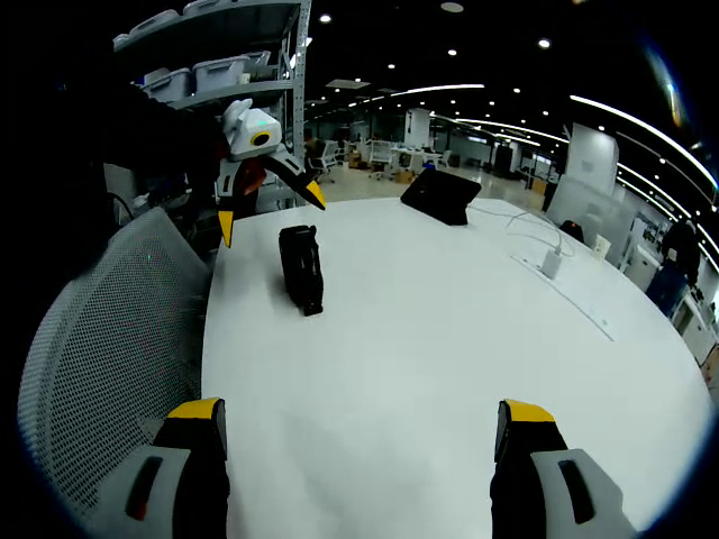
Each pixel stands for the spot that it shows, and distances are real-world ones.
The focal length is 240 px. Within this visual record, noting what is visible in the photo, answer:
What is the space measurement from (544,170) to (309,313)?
6.080m

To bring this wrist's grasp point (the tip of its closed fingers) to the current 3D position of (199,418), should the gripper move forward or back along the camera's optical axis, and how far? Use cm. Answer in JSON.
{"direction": "back", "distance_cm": 5.4}

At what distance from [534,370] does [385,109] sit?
6.235m

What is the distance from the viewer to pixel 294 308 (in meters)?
0.296

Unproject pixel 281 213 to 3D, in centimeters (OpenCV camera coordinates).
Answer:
(-21.1, -19.0, 58.3)

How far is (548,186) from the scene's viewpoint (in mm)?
3684

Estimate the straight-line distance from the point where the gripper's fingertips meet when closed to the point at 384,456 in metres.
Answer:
0.082

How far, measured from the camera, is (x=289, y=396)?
0.645ft

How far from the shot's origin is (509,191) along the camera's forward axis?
3.812 m

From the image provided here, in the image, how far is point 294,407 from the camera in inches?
7.42

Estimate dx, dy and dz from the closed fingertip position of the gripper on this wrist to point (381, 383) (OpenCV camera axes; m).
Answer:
(0.015, 0.032, 0.088)

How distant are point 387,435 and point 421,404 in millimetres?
44

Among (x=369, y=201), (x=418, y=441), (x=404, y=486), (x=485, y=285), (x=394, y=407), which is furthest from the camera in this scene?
(x=369, y=201)

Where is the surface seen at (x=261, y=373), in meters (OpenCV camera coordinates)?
(-0.101, 0.088, 0.214)

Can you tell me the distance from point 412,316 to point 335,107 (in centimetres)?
618.9

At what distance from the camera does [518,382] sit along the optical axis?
0.207m

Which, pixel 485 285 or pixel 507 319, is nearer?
pixel 507 319

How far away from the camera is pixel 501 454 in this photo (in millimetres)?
67

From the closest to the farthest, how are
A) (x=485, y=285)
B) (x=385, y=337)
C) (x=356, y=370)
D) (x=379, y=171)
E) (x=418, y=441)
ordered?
1. (x=418, y=441)
2. (x=356, y=370)
3. (x=385, y=337)
4. (x=485, y=285)
5. (x=379, y=171)

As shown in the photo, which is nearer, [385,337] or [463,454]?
[463,454]

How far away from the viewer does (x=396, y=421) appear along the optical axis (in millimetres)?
182

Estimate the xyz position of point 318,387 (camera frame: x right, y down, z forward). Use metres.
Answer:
(-0.041, 0.096, 0.207)

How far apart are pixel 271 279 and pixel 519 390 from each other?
1.195ft

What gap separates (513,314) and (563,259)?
0.389 m

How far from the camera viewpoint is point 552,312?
0.303 m

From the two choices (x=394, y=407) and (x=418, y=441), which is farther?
(x=394, y=407)

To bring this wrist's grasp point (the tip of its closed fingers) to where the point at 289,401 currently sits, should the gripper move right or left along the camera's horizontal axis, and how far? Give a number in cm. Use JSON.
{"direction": "left", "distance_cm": 7.0}
